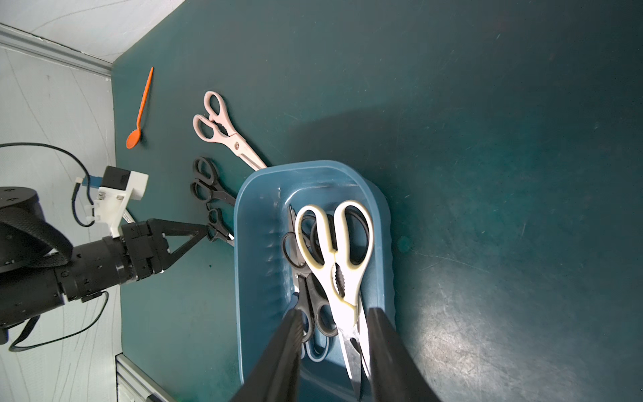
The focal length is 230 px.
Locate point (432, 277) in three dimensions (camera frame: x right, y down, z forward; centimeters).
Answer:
(10.0, 6.9, 20.8)

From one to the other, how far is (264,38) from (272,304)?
334 mm

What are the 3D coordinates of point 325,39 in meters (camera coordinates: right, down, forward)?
(0.001, -0.172, 0.264)

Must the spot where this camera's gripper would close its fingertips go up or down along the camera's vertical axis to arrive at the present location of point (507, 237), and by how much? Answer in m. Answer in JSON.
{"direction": "up", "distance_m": 0.021}

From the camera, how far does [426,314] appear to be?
8.31 inches

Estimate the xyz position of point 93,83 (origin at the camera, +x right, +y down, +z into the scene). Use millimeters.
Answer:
(-598, -275, 581)

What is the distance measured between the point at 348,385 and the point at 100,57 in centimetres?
85.7

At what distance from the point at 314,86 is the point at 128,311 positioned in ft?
2.256

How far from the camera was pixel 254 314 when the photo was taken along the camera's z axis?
0.258 metres

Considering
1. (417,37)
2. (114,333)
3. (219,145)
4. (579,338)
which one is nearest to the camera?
(579,338)

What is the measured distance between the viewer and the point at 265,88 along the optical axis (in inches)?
12.33

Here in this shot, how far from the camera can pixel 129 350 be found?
56.5 centimetres

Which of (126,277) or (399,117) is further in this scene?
(126,277)

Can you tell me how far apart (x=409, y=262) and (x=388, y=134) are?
0.120 metres

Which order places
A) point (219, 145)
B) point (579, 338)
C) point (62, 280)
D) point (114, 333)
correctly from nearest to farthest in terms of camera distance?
point (579, 338) < point (62, 280) < point (219, 145) < point (114, 333)

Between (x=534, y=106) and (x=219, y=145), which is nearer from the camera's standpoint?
(x=534, y=106)

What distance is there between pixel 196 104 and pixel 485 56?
1.391 feet

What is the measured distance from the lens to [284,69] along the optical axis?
295mm

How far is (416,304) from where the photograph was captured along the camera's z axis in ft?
0.707

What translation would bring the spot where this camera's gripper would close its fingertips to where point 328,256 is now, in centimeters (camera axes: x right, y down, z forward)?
(0.4, 0.5, 13.6)

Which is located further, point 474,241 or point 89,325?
point 89,325

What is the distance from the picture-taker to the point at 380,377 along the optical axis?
0.206 ft

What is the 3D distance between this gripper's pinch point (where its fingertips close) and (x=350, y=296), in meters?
0.138

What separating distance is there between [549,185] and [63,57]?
91.5 cm

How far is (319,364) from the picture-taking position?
265 mm

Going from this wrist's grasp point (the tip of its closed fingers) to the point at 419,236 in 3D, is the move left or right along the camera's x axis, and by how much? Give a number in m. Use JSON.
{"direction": "right", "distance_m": 0.089}

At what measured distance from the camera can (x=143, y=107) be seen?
0.504 m
